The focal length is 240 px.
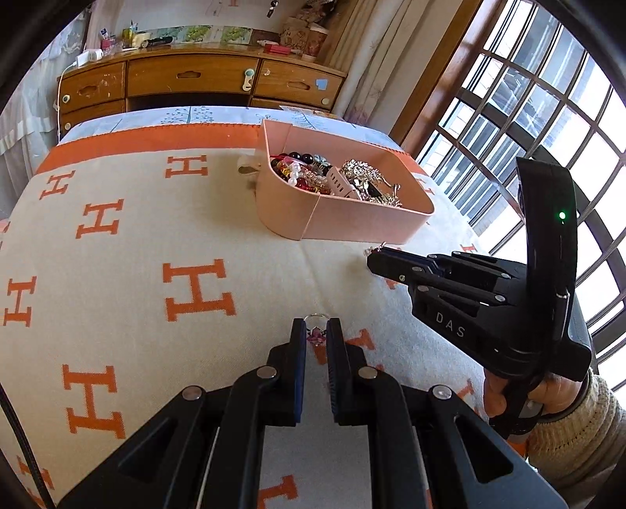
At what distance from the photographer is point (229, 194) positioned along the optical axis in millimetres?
206

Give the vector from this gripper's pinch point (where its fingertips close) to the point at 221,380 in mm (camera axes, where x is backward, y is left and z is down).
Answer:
(12, 51, 30)

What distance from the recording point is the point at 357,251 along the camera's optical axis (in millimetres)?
213

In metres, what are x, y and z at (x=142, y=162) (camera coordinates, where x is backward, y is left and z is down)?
(-0.197, 0.184, -0.112)

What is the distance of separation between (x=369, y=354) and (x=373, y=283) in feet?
0.205

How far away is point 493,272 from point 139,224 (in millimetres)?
274

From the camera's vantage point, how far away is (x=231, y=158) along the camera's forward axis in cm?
24.0

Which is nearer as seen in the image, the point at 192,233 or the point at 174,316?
the point at 174,316

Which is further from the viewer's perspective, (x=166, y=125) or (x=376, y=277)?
(x=166, y=125)

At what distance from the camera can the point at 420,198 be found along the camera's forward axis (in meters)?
0.244

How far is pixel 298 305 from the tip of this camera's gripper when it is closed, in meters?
0.035

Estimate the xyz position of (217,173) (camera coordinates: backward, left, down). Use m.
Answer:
(-0.219, 0.096, -0.094)

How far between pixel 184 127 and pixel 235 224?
0.203 m

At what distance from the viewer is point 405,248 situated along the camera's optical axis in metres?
0.240

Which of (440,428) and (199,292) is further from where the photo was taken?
(199,292)

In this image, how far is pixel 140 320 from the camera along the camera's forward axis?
4.72 inches

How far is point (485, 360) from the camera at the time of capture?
87 millimetres

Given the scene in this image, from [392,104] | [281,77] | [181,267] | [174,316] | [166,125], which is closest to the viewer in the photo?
[174,316]

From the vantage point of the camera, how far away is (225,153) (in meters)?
0.243

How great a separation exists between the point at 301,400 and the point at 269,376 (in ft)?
0.046

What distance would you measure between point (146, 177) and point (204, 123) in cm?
14.3

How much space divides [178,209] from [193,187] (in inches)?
1.27

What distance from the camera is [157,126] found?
24.2cm

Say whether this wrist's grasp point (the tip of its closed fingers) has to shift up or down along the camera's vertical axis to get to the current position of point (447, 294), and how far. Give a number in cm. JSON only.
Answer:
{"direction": "up", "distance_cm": 1.8}

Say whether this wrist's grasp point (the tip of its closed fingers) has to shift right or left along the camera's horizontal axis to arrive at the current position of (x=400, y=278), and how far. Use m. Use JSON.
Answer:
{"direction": "right", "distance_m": 0.064}

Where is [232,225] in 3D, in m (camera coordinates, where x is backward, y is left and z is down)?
(-0.186, 0.064, -0.032)

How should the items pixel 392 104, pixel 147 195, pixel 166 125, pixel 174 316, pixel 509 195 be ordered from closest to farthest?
1. pixel 174 316
2. pixel 147 195
3. pixel 166 125
4. pixel 509 195
5. pixel 392 104
